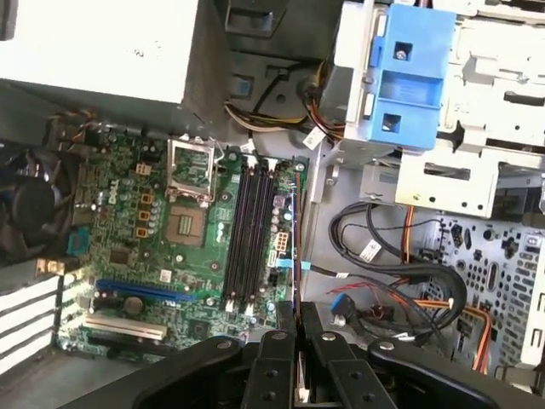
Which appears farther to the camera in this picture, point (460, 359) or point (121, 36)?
point (460, 359)

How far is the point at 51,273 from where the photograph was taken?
351mm

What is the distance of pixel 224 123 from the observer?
1.147 feet

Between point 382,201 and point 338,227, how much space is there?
0.074m

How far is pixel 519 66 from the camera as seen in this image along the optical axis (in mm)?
207

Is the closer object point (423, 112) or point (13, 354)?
point (423, 112)

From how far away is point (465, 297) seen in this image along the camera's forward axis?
0.856 ft

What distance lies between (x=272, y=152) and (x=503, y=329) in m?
0.255

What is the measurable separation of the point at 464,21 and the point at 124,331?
1.309ft

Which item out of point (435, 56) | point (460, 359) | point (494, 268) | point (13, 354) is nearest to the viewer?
point (435, 56)

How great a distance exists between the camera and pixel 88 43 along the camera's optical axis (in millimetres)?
217

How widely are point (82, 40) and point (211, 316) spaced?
0.277 meters

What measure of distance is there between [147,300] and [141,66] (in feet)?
0.821

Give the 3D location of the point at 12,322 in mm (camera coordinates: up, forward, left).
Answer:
(-105, 306, 240)

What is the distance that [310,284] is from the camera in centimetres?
37.3

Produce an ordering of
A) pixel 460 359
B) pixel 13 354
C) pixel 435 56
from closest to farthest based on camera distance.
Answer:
pixel 435 56 → pixel 460 359 → pixel 13 354

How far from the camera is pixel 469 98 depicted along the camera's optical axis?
0.681 ft

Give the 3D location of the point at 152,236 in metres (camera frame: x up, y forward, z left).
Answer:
(-0.031, 0.364, 0.130)

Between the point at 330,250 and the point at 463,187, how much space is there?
0.182 m

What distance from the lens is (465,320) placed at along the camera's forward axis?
28.8cm

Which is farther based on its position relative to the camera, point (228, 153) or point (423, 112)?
point (228, 153)

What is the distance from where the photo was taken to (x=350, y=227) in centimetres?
36.9

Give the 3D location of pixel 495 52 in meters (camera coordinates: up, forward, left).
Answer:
(0.097, 0.207, -0.138)
